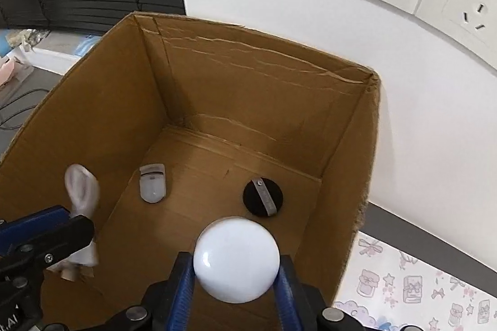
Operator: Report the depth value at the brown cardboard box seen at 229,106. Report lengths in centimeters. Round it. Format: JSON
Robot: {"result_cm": 36}
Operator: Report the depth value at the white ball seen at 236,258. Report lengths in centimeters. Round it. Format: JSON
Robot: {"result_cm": 10}
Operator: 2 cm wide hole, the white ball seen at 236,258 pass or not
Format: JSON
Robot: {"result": false}
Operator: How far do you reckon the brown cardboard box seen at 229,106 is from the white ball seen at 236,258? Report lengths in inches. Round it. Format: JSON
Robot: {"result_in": 11}
